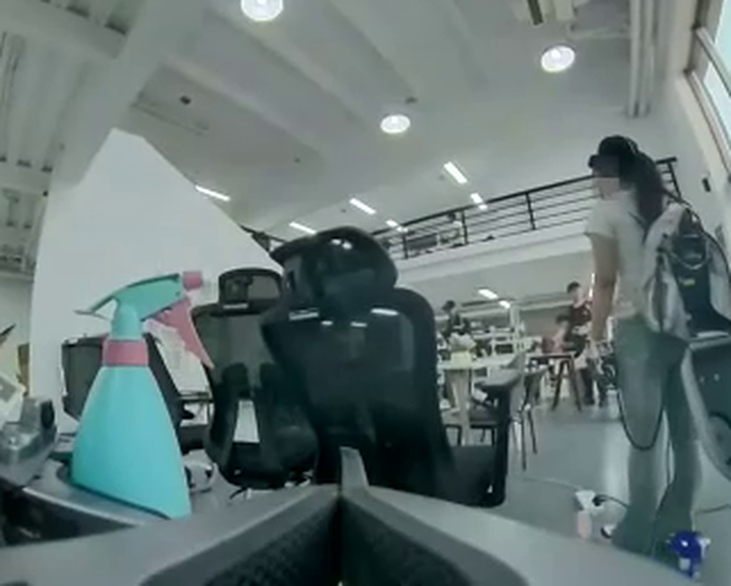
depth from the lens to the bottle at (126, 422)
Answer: 0.18 metres
